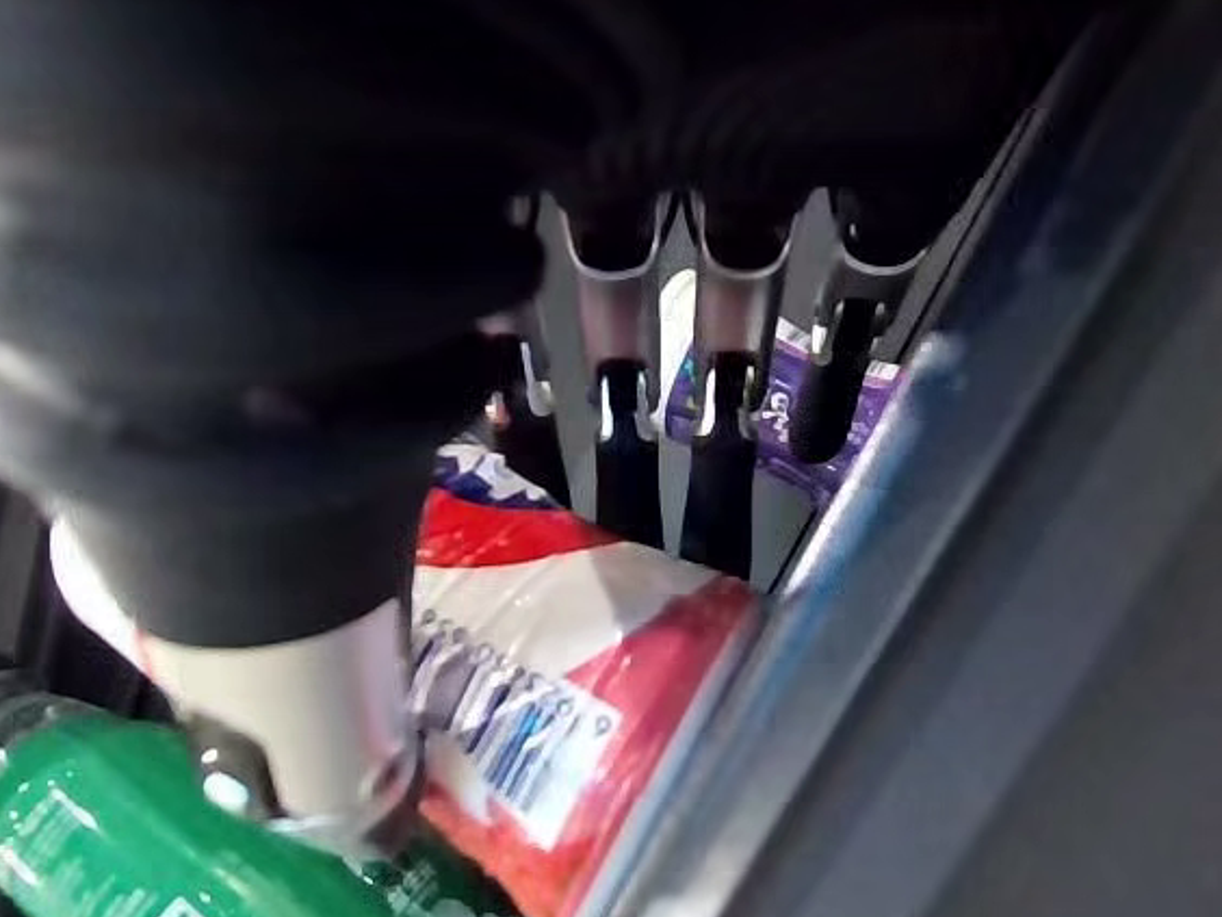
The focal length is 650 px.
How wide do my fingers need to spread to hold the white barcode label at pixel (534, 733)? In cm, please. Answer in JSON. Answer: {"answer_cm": 2.2}
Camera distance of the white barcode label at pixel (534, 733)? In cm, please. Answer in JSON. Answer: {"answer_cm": 9.4}
